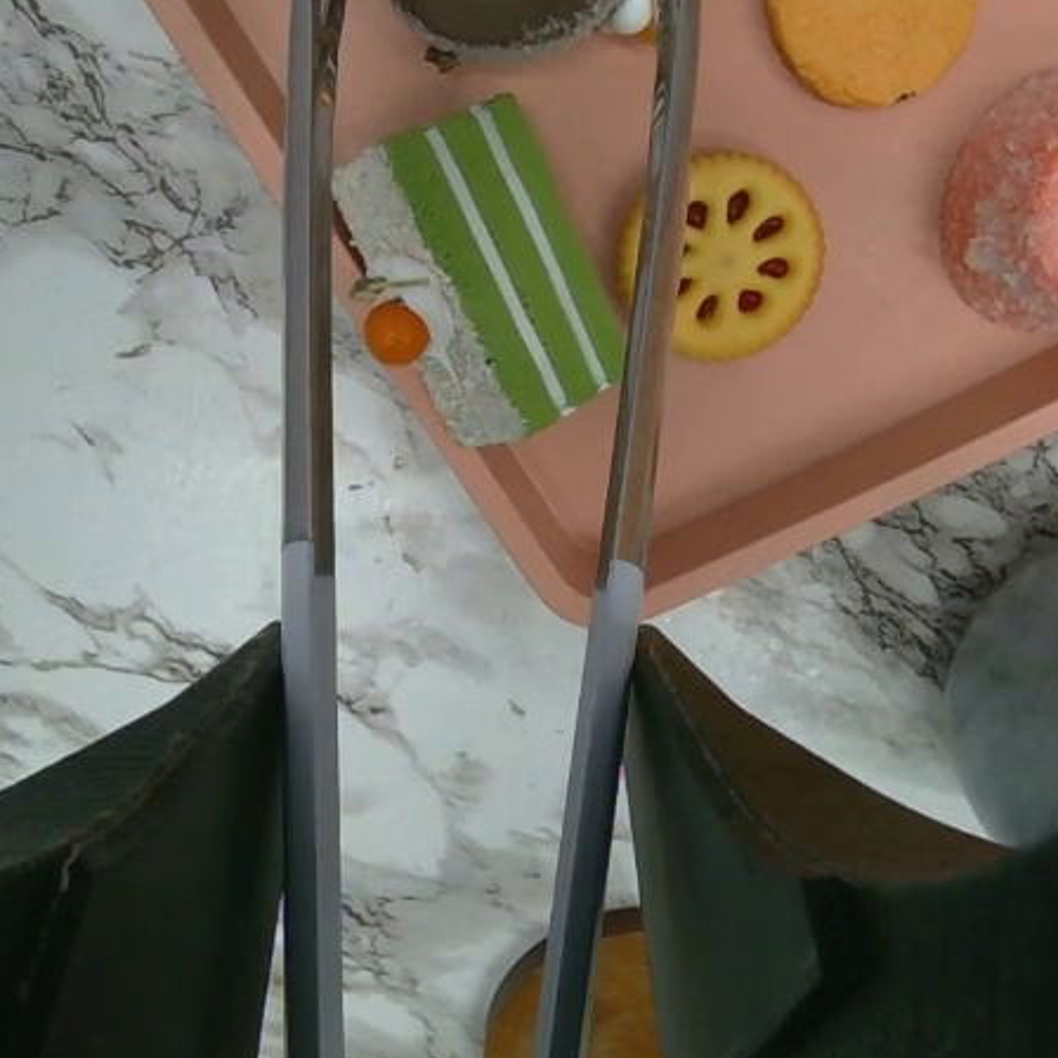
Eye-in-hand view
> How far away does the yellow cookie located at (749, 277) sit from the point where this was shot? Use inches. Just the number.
9
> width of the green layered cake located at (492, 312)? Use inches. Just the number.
2
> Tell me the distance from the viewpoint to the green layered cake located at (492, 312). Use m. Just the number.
0.20
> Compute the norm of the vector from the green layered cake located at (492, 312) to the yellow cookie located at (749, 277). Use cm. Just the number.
6
